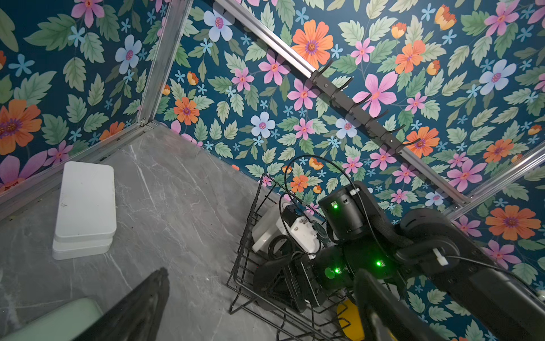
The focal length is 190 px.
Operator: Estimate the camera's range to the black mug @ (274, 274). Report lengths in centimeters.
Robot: 33.4 centimetres.
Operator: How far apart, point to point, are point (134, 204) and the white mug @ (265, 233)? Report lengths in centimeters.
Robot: 28.3 centimetres.
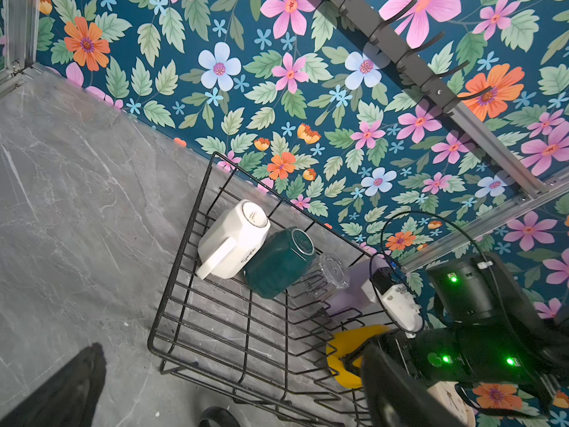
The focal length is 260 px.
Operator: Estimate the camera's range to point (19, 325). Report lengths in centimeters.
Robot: 23.5 centimetres.
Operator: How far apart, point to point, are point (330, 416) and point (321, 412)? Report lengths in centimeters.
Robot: 2.0 centimetres.
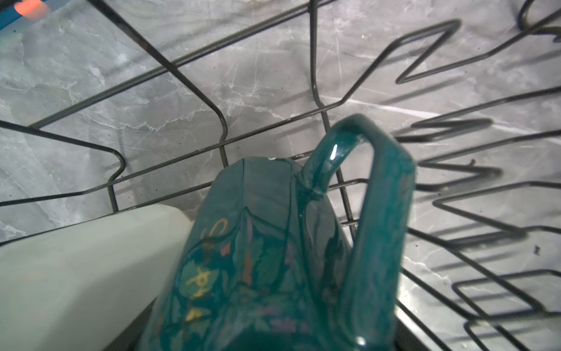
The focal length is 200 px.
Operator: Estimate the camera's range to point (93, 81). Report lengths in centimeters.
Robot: 19.5 centimetres.
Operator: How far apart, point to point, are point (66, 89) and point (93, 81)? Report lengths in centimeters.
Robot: 3.4 centimetres.
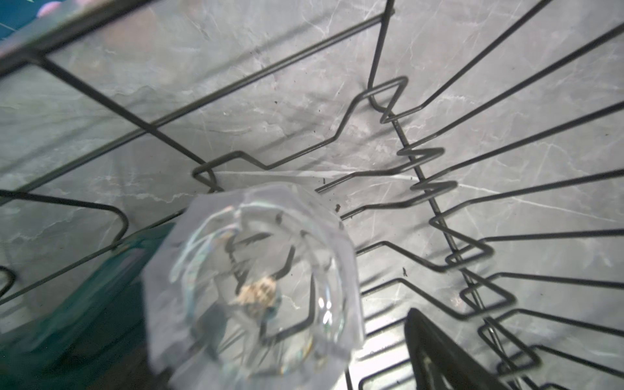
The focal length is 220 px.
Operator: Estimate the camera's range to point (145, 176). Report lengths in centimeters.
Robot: 18.4 centimetres.
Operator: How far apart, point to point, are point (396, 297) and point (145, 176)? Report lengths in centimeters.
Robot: 22.7 centimetres.
